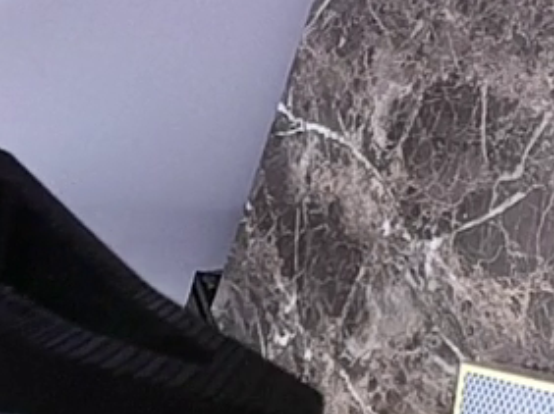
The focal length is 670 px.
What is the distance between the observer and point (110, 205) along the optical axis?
1.778 feet

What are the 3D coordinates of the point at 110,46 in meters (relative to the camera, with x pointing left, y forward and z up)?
(0.121, 0.479, 0.121)

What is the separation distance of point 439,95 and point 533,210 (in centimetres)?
9.0

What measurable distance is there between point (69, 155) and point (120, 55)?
0.090 meters

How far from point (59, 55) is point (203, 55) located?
0.108 meters

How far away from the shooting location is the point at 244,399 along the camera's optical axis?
0.238 ft

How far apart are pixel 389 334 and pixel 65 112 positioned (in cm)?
30.3

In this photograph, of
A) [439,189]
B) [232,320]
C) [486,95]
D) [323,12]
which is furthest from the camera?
[232,320]

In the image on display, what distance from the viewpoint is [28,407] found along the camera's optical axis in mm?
65

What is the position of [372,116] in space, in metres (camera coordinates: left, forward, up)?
(-0.054, 0.379, 0.052)

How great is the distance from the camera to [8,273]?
0.104m

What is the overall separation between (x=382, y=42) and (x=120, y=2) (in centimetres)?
20.0

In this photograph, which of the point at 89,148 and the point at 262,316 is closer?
the point at 262,316

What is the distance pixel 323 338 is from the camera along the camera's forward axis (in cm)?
39.5

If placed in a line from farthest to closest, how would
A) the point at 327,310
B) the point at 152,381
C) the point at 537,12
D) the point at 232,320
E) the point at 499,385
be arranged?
the point at 232,320 → the point at 327,310 → the point at 537,12 → the point at 499,385 → the point at 152,381

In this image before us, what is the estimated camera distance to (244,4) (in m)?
0.494

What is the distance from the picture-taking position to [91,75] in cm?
48.6

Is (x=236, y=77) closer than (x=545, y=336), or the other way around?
(x=545, y=336)

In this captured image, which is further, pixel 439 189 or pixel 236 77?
pixel 236 77

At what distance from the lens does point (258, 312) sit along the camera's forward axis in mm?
487

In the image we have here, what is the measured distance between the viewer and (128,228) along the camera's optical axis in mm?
557

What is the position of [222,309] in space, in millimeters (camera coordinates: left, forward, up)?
(45, 551, -85)

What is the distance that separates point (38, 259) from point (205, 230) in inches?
18.85
